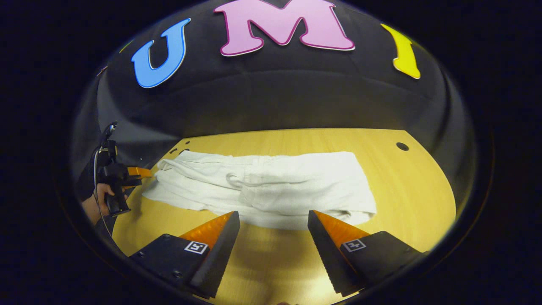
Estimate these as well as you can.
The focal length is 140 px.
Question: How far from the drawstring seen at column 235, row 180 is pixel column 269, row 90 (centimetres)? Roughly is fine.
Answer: Around 31cm.

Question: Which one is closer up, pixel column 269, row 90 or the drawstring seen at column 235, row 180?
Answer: The drawstring seen at column 235, row 180.

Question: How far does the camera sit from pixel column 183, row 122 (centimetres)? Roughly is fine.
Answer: Around 48cm.

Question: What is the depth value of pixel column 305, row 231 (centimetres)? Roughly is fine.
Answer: Around 20cm.

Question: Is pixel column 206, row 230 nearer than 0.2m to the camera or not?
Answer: Yes.

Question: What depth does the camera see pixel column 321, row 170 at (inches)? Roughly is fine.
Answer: Around 11in.

